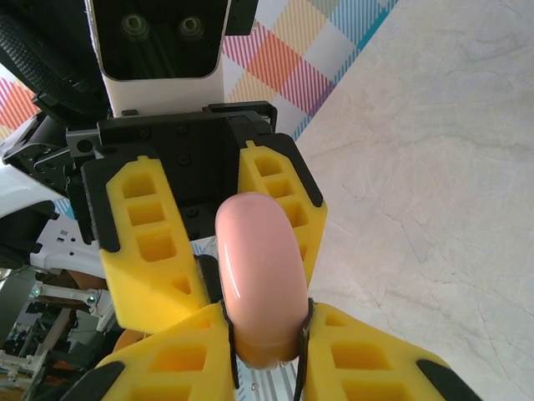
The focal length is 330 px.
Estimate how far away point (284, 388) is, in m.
0.432
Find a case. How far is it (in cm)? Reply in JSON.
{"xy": [259, 267], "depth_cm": 7.5}
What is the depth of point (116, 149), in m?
0.129
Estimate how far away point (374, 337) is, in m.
0.070
